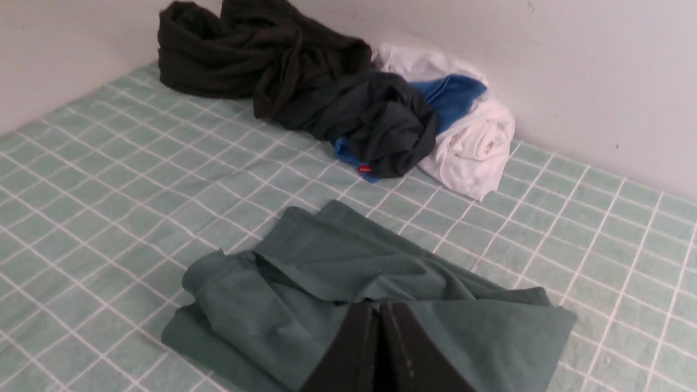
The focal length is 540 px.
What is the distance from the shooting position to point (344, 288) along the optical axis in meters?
0.543

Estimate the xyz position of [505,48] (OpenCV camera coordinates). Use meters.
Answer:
(0.214, -0.201, 0.733)

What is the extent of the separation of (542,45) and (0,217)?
70.4 centimetres

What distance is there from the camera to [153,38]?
3.462 ft

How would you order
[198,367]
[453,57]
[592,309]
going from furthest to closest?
[453,57]
[592,309]
[198,367]

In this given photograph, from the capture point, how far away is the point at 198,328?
502 millimetres

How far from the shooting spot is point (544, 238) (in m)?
0.628

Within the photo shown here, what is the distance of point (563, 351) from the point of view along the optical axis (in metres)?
0.483

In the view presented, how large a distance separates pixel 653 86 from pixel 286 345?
0.523 m

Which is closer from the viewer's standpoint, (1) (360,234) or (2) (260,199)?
(1) (360,234)

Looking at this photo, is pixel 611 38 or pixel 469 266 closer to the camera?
pixel 469 266

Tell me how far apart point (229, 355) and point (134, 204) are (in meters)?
0.283

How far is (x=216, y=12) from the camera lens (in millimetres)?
1051

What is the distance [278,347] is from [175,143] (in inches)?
16.01

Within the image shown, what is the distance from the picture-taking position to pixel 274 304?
0.511m

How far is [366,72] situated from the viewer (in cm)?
79.5

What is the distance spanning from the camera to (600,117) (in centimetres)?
70.4

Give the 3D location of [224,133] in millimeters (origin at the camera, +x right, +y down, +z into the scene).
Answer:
(-181, -91, 793)

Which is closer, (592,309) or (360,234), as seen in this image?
(592,309)

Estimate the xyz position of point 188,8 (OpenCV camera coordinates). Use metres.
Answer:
(-0.263, -0.310, 0.902)

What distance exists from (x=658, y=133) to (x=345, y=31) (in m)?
0.488

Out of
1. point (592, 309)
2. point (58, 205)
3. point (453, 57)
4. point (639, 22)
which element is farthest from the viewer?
point (453, 57)

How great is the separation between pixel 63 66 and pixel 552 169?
833 mm
